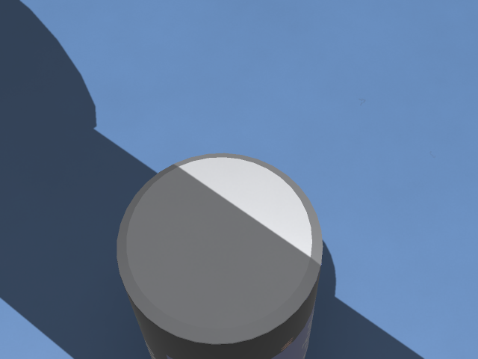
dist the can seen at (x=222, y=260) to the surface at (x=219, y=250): 4 millimeters
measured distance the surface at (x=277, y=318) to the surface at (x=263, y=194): 47 millimeters
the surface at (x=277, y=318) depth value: 305 millimeters
